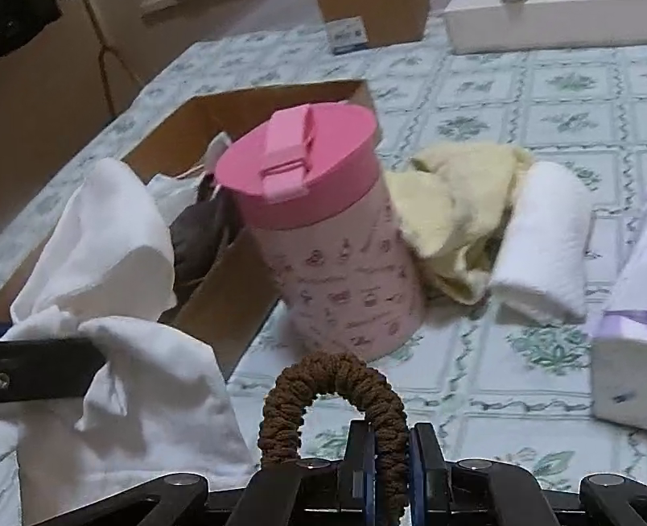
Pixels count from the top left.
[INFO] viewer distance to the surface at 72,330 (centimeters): 18.1
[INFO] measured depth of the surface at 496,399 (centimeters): 31.3
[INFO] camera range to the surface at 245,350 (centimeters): 41.0
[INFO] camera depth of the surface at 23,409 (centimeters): 18.1
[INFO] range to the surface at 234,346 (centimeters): 39.8
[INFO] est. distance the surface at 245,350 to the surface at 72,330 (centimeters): 23.3
